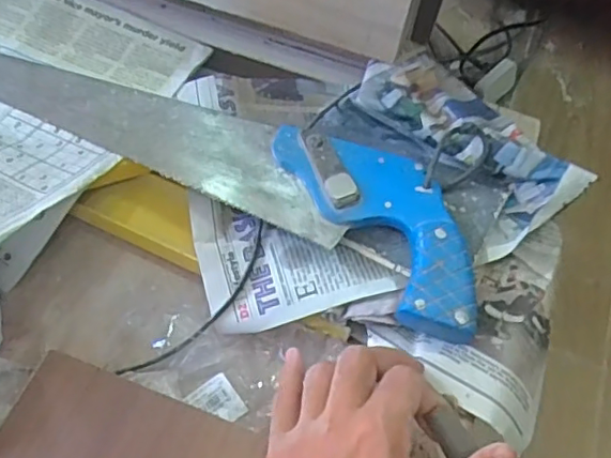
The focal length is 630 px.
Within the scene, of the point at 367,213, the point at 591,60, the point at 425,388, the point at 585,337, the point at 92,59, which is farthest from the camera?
the point at 591,60

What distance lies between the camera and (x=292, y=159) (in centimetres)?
44.3

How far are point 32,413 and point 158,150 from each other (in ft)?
0.638

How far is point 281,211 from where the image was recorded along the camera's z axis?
428 millimetres

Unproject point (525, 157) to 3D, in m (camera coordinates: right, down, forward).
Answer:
(0.148, -0.048, 0.434)

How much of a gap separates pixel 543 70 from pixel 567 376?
51.6 centimetres

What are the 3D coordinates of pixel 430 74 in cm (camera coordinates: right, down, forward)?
(9.1, -11.3, 46.6)

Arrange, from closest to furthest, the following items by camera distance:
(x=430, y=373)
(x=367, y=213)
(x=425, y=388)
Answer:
1. (x=425, y=388)
2. (x=430, y=373)
3. (x=367, y=213)

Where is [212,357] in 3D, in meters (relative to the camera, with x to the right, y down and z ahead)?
(-0.062, 0.086, 0.416)

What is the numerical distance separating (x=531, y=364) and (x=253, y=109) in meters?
0.269

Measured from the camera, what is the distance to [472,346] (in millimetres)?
394

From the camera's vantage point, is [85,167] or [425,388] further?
[85,167]

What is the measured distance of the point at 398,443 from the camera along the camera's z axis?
300 mm

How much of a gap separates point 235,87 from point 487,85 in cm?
61.3

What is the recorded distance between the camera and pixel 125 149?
445mm

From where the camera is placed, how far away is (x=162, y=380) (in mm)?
402

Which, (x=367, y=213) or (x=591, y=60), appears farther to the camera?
(x=591, y=60)

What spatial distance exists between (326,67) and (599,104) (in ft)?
2.346

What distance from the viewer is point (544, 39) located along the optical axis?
1098 mm

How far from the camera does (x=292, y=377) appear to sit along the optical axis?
36.9 cm

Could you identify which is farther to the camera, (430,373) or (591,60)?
(591,60)

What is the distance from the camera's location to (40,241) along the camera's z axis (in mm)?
444

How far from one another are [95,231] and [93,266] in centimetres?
2.9
